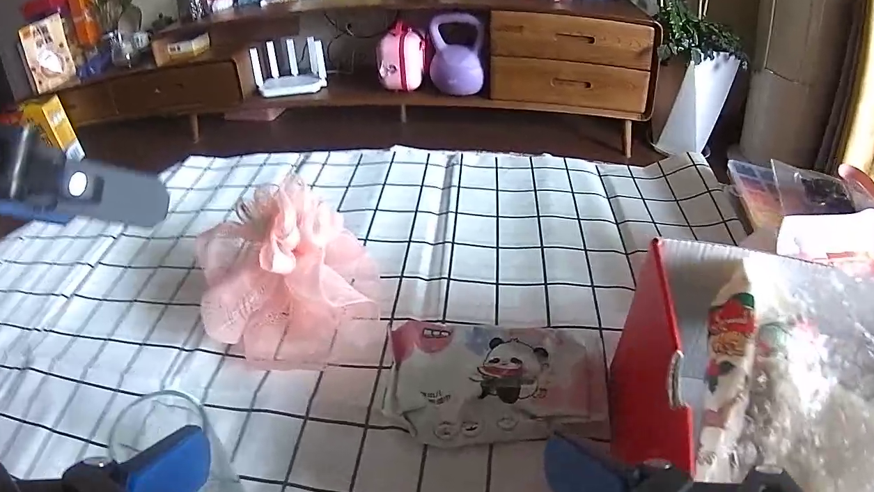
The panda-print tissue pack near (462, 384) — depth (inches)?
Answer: 12.0 inches.
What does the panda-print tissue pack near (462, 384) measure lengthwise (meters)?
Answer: 0.129 meters.
